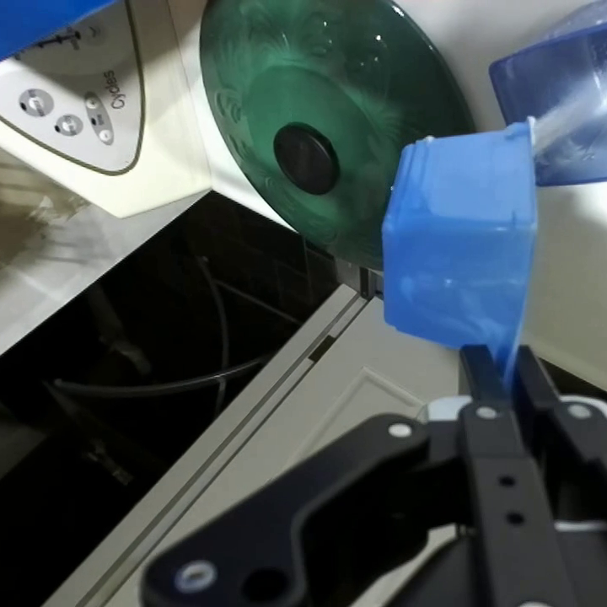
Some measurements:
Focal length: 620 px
Question: To stop the pale stream from being pushed sideways into the black knob, which side of the pale stream should a stopper go on, left or right, as the camera sees it?
Answer: Left.

Question: If the black knob were shoved sideways into the pale stream, which side of the black knob would take the hit, left or right, as the camera sees it?
Answer: Right.

Question: Lowering the maximum range of a depth filter until one of the black knob or the pale stream is dropped, which goes first?
Answer: The black knob.

